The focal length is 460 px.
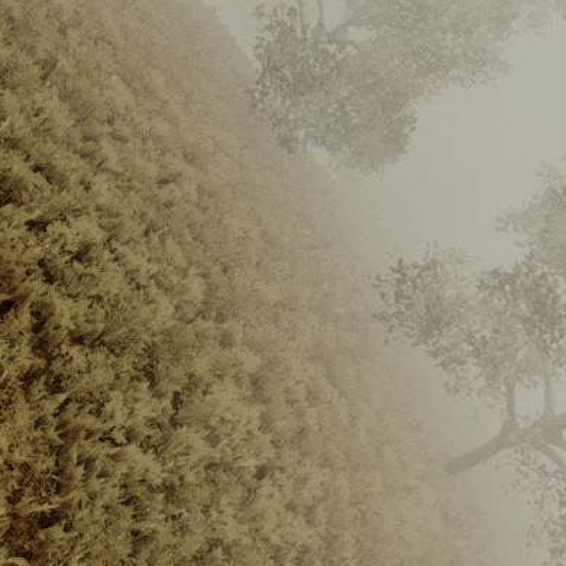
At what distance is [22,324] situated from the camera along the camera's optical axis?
4123 mm

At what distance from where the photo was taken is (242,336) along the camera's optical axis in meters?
7.82

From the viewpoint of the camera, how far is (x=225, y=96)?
52.9 ft

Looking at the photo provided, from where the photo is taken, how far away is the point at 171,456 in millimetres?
5265

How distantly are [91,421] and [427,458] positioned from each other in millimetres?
12182

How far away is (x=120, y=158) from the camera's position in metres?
7.17

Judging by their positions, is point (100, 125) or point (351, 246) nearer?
point (100, 125)

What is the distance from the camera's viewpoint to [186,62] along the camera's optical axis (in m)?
13.2

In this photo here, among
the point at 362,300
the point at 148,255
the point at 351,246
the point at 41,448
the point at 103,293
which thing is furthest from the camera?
the point at 351,246

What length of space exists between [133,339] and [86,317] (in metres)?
0.80

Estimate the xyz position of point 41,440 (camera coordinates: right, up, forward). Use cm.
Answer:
(-198, -128, 368)

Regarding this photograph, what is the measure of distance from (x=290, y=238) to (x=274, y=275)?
9.47 ft

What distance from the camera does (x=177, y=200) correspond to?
8.41 m

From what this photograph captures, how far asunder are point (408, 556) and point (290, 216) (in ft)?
31.1

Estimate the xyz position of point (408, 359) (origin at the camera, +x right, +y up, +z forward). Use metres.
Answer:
(5.18, -3.14, 20.51)

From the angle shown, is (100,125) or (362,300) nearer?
(100,125)

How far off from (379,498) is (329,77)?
13271mm

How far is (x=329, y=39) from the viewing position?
54.0 feet

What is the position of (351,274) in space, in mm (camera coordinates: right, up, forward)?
(2622, 417, 18959)

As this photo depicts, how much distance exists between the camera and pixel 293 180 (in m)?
17.4

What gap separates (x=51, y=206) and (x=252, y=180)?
876cm

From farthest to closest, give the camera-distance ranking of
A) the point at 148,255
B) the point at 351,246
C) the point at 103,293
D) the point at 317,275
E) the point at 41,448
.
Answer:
the point at 351,246, the point at 317,275, the point at 148,255, the point at 103,293, the point at 41,448

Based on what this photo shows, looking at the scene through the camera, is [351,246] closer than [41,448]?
No
